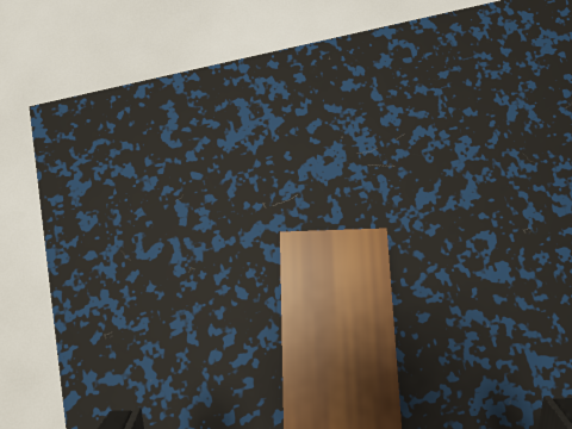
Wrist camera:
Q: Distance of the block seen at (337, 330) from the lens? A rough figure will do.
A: 15 centimetres
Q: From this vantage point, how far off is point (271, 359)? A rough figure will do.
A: 17 centimetres
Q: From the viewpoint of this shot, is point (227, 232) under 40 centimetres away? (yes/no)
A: yes
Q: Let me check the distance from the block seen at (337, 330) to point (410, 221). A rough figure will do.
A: 5 centimetres
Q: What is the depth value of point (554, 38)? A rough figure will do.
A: 20 centimetres
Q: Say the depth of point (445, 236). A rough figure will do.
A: 18 centimetres
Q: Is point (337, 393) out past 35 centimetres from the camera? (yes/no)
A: no
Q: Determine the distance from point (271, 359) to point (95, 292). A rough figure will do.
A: 7 centimetres
